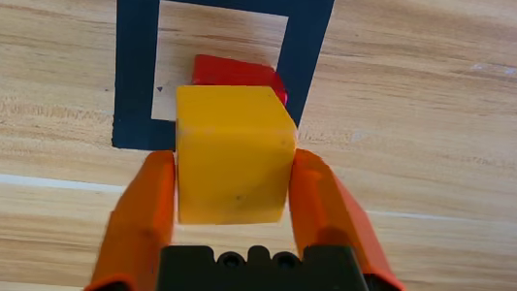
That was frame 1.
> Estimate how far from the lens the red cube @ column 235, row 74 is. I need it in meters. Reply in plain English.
Close to 0.184 meters.
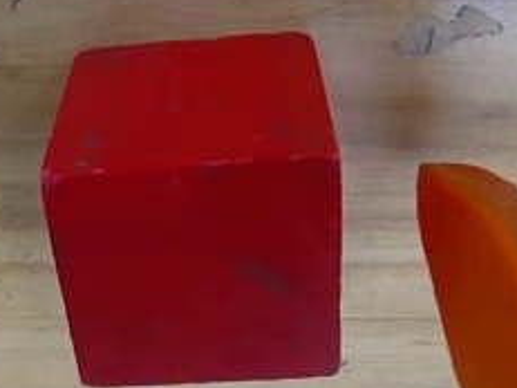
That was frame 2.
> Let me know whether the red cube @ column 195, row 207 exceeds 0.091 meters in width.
nope
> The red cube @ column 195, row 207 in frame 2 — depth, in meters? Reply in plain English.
It's about 0.109 meters away.
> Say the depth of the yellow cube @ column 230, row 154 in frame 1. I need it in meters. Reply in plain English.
Approximately 0.129 meters.
